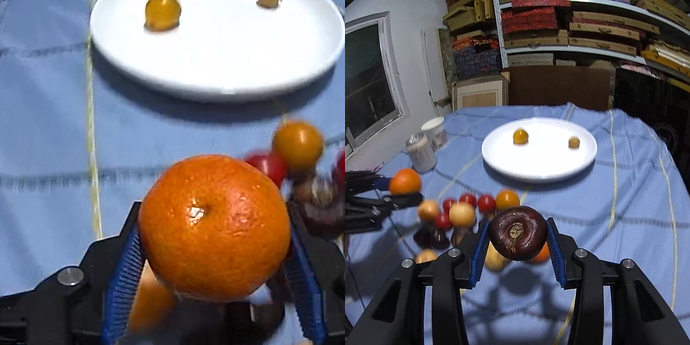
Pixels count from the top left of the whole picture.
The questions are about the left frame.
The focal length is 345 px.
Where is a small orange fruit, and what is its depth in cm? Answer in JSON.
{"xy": [163, 11], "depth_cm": 32.8}
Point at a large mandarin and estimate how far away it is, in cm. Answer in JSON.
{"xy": [216, 224], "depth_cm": 8.9}
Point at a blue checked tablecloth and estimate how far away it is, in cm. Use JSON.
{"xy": [38, 116], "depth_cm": 27.0}
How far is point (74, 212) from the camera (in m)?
0.22
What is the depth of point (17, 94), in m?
0.29
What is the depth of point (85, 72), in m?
0.31
